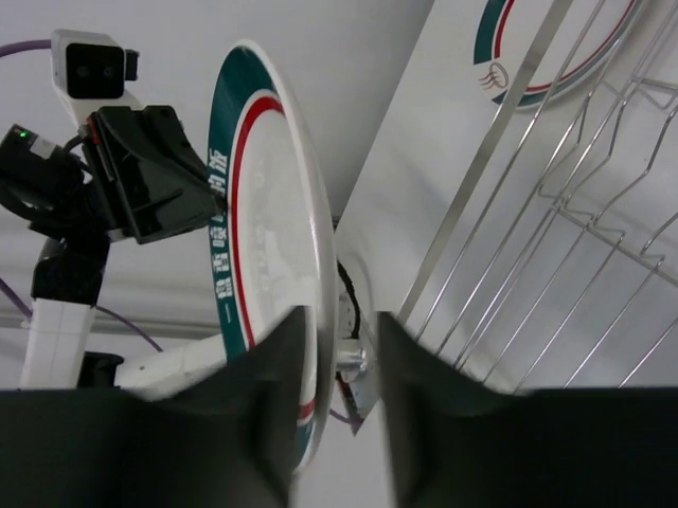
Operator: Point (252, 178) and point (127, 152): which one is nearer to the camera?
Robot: Point (252, 178).
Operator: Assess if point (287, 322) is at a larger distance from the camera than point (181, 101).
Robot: No.
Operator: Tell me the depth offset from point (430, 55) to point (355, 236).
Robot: 134mm.
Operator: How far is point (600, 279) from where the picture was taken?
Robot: 327mm.
